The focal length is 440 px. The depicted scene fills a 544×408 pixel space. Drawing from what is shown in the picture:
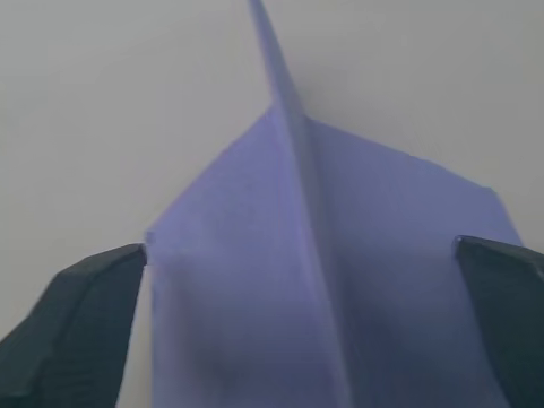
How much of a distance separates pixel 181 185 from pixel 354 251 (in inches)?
2.02

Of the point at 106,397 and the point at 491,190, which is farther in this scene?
the point at 491,190

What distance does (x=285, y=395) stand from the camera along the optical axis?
0.087m

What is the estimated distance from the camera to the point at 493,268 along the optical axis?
0.085m

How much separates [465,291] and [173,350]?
66mm

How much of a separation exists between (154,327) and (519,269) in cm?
7.7

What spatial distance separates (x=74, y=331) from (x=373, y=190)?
77 mm

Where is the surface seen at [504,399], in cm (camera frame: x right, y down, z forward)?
(4.6, 3.9, 8.7)

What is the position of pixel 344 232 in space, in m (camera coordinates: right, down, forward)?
(0.017, 0.007, 0.107)

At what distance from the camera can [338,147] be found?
0.396 ft

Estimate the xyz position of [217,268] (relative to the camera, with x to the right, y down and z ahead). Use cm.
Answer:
(-1.3, 1.5, 10.5)

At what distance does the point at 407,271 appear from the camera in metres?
0.101

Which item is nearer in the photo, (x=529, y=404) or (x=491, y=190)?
(x=529, y=404)

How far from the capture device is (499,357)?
0.269 ft

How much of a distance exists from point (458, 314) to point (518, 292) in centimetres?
2.0

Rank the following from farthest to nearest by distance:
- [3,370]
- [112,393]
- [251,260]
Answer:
[251,260], [112,393], [3,370]

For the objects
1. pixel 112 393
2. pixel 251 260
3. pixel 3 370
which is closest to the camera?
pixel 3 370

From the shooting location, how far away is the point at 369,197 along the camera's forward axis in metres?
0.112

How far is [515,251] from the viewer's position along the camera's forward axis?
3.23 inches

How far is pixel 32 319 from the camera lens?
0.064m

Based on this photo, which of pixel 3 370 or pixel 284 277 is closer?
pixel 3 370

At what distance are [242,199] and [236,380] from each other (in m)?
0.043

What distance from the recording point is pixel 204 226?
0.365ft
